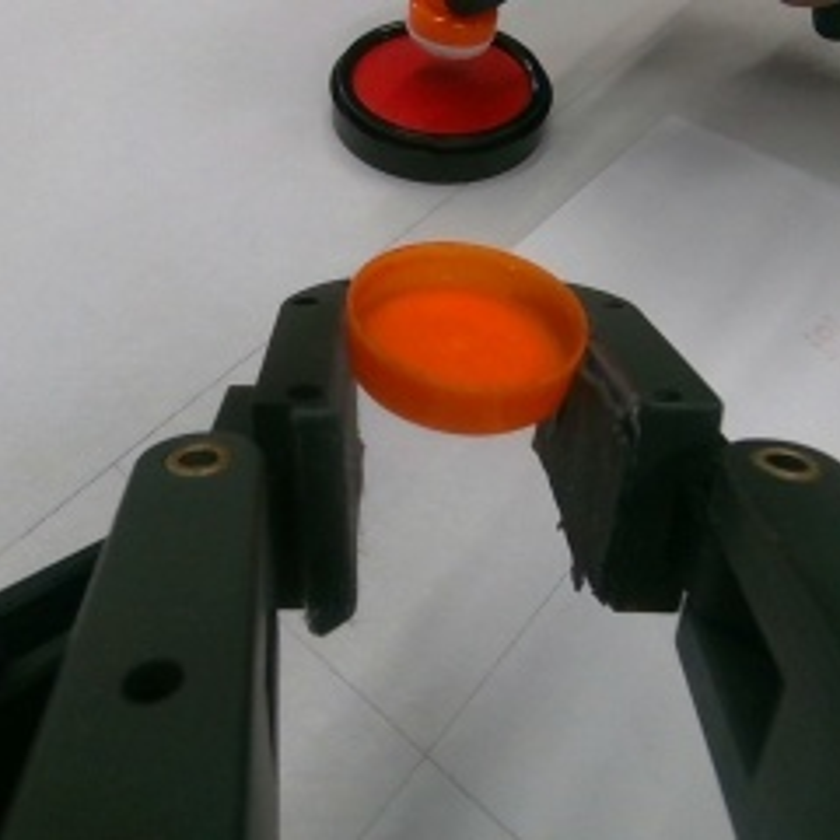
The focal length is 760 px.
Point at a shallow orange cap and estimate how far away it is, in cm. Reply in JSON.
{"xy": [467, 327], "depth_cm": 10.9}
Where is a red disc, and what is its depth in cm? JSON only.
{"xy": [442, 96], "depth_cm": 23.3}
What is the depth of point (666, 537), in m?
0.088
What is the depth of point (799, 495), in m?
0.073
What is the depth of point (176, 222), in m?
0.215
